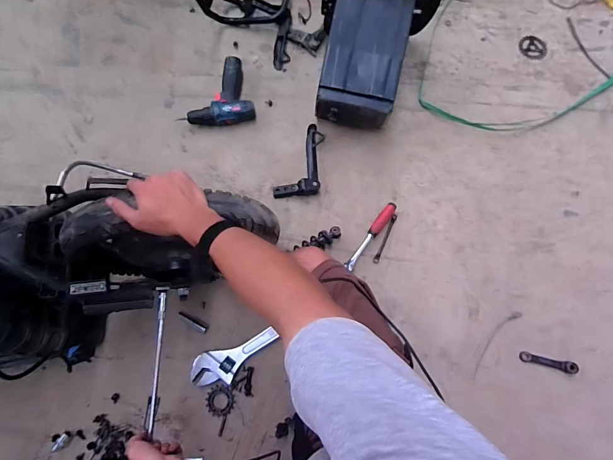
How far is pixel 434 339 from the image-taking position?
83.3 centimetres

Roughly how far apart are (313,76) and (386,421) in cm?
97.3

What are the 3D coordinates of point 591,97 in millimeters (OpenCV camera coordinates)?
(826, -384, 1028)

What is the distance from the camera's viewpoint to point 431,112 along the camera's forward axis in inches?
39.09

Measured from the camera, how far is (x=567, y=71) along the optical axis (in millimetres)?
1060

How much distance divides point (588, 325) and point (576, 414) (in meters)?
0.21

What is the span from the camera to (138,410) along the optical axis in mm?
774

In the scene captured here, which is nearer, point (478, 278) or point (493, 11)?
point (478, 278)

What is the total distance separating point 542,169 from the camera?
966mm

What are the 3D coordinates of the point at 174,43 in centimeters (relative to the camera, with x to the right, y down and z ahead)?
(-38.7, -54.7, 103.3)

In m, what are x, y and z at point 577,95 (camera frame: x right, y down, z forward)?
(0.788, -0.392, 1.030)

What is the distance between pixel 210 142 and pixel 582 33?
46.62 inches

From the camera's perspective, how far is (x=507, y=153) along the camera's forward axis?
3.207ft

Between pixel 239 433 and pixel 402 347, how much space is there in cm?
43.7

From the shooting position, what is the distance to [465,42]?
3.542ft

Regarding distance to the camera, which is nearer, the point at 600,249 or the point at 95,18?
the point at 600,249

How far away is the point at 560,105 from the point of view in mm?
1014

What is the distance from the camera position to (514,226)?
0.92m

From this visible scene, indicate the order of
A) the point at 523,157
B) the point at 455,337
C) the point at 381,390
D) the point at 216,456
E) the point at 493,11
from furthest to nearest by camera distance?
the point at 493,11 → the point at 523,157 → the point at 455,337 → the point at 216,456 → the point at 381,390

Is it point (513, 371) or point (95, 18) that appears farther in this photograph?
point (95, 18)

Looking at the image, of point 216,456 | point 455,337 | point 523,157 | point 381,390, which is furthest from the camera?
point 523,157

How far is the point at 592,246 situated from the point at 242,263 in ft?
3.17

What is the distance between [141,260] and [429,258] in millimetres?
653
